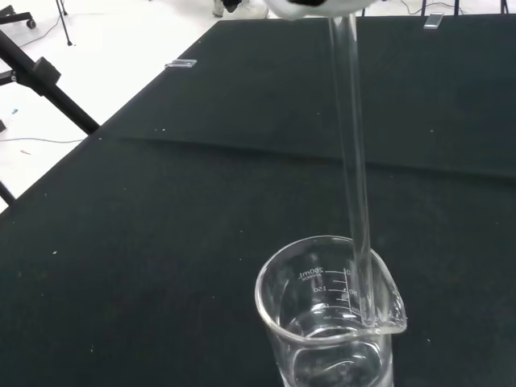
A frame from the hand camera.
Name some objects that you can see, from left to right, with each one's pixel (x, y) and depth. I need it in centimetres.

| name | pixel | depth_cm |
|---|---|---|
| black metal stand | [5, 194] | 105.1 |
| black metal stand | [6, 77] | 58.5 |
| black metal stand | [7, 14] | 345.3 |
| black metal stand | [41, 76] | 58.5 |
| clear glass beaker | [307, 297] | 28.9 |

